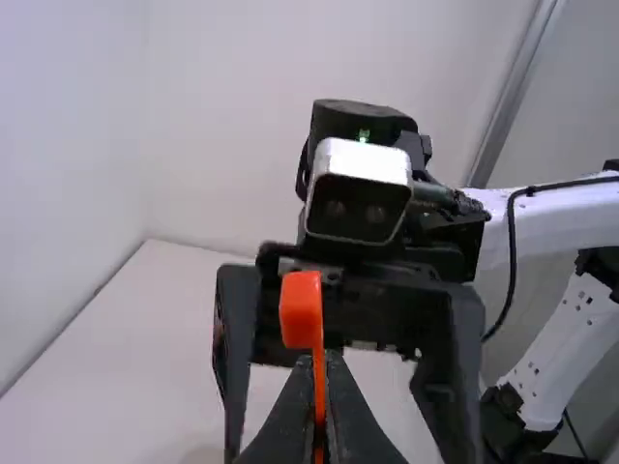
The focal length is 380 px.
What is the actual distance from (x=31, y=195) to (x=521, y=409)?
0.734 metres

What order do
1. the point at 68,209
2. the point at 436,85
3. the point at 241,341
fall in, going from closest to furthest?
1. the point at 241,341
2. the point at 68,209
3. the point at 436,85

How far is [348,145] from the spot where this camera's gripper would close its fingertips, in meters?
0.097

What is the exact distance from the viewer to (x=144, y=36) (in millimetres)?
816

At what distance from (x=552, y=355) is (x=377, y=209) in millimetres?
390

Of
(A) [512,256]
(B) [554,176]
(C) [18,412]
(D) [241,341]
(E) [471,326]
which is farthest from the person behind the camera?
(B) [554,176]

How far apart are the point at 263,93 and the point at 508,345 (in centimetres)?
102.0

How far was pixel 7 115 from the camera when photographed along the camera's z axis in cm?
49.0

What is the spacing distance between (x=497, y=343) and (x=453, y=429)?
3.725ft

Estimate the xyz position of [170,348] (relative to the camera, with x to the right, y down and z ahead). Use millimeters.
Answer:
(-269, 206, 686)

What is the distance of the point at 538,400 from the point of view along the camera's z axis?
441 millimetres

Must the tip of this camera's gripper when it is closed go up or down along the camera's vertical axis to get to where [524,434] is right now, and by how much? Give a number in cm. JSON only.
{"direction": "down", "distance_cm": 20.7}

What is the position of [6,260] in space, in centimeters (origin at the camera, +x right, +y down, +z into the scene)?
(-44.0, 3.5, 52.7)

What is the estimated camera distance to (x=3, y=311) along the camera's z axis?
539 mm

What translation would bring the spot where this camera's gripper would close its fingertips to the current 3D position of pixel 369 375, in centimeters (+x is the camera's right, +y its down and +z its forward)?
(10.1, 23.8, 63.9)

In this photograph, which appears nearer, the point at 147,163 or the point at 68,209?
the point at 68,209

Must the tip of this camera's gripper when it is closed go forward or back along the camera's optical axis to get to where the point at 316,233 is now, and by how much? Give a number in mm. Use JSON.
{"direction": "forward", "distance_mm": 83}

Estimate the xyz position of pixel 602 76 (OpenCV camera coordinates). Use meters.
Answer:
(0.609, -0.341, 0.802)

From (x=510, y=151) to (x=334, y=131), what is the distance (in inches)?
31.01

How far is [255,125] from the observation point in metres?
0.887

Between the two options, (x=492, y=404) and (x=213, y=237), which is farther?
(x=213, y=237)

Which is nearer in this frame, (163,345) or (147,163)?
(163,345)

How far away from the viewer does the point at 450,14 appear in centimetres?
78.0

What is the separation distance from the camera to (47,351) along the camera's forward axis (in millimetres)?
626

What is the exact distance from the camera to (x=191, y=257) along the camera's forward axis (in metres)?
0.969

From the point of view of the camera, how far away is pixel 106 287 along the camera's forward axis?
80.0cm

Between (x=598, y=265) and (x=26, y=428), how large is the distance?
742mm
